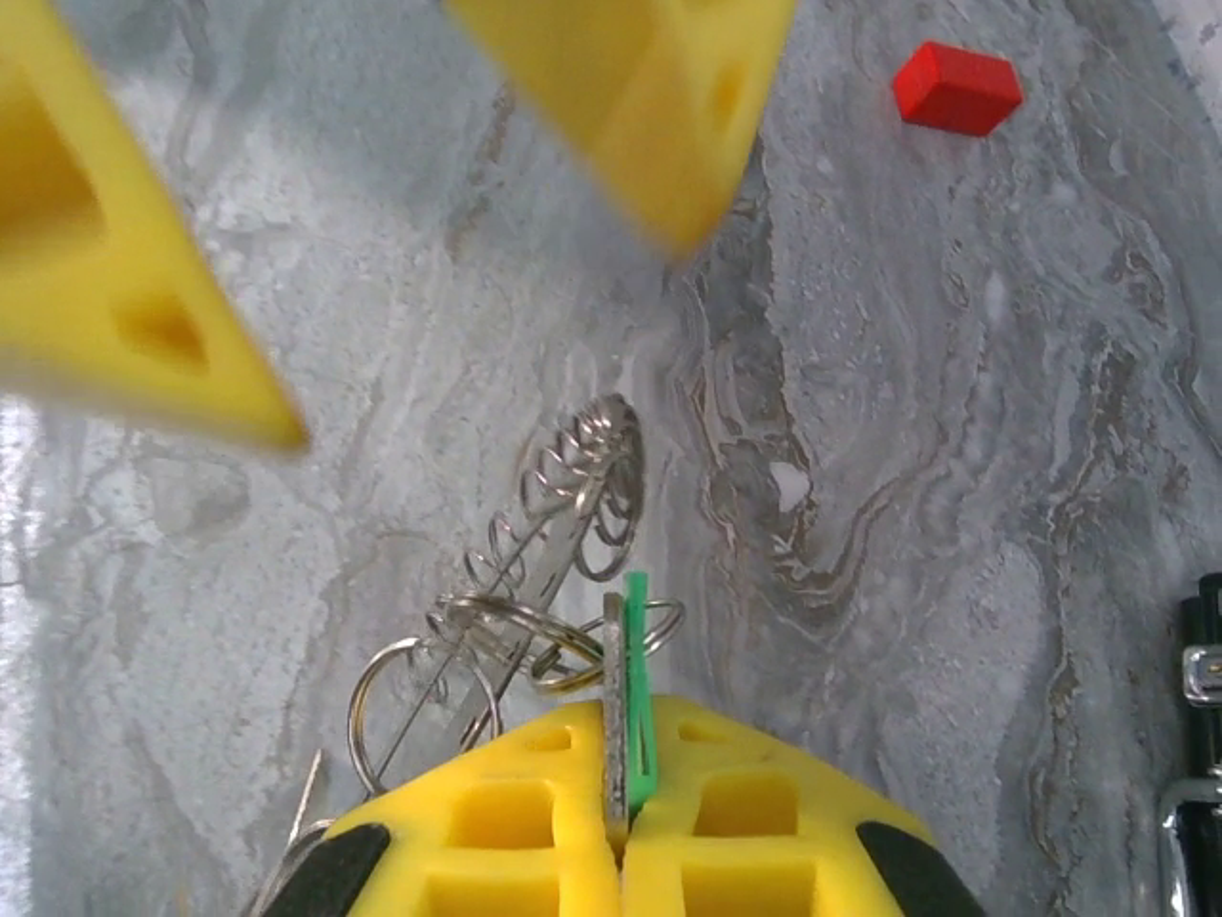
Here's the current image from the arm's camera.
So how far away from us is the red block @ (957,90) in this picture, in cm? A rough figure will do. About 40cm.
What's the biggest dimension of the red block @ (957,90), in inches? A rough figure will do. About 3in.
